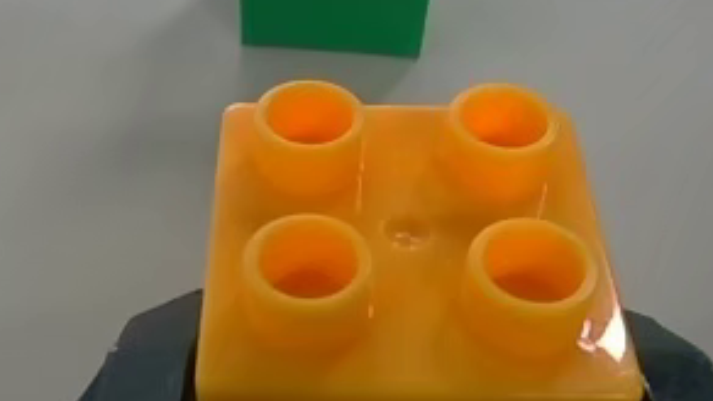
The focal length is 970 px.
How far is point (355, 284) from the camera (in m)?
0.069
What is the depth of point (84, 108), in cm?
15.8
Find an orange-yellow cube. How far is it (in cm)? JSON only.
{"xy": [418, 380], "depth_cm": 6.9}
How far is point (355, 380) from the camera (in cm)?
6.9
